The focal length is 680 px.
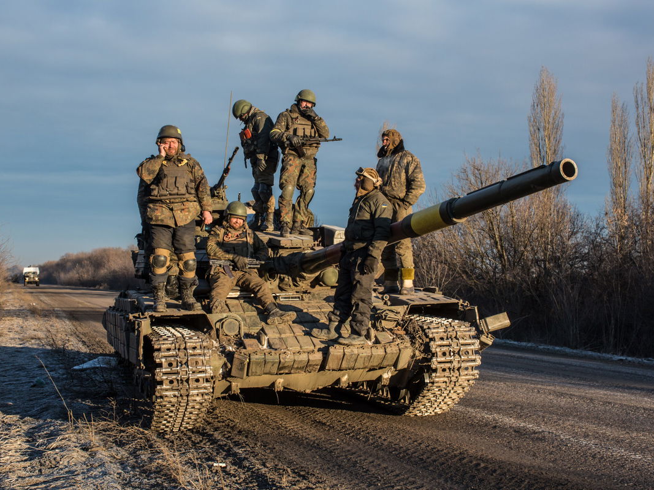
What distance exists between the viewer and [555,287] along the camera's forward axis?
1985cm

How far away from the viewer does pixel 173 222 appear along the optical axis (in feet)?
27.9

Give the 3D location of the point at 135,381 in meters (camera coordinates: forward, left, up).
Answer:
(7.97, 2.27, -1.63)

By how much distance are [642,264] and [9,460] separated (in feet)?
50.0

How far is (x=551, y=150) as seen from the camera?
2287cm

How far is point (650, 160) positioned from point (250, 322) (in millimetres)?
19154

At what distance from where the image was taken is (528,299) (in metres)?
21.2

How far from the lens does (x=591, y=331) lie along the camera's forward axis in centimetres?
1795

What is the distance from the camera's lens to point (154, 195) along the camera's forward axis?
8.47 meters

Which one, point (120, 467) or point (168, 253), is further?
point (168, 253)

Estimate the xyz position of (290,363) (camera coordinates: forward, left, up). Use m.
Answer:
(7.33, 0.39, -1.29)

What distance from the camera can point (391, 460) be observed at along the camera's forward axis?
6255mm

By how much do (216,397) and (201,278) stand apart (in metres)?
2.23

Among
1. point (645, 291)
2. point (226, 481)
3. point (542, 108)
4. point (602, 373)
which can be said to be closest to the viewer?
point (226, 481)

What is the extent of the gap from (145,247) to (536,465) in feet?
20.5

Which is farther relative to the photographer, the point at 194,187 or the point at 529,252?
the point at 529,252

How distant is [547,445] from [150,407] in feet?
13.7

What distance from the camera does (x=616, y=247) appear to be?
1885 centimetres

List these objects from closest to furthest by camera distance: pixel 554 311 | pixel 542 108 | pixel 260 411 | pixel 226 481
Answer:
1. pixel 226 481
2. pixel 260 411
3. pixel 554 311
4. pixel 542 108

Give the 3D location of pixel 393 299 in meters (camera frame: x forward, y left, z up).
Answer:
(8.84, -0.86, -0.71)

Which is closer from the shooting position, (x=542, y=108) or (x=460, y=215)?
(x=460, y=215)

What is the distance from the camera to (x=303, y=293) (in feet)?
30.1

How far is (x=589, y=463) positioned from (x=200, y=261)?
546 cm
